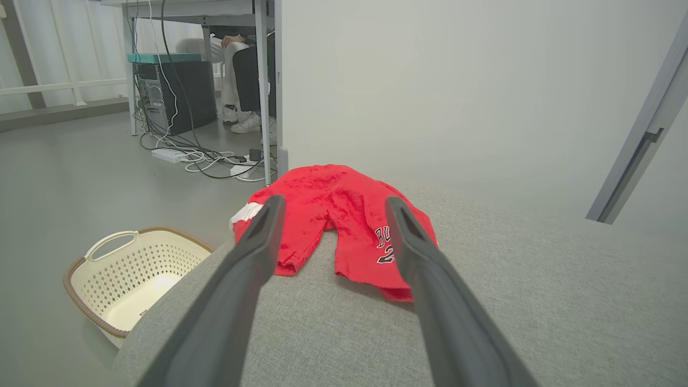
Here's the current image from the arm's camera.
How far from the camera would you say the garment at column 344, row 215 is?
33.8 cm
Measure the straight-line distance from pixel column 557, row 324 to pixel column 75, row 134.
213.8 cm
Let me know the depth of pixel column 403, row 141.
65.1 cm
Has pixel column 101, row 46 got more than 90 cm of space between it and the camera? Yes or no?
Yes
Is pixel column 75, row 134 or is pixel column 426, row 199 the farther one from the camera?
Pixel column 75, row 134
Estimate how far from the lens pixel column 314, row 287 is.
25.8 cm
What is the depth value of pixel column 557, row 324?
23.0 cm
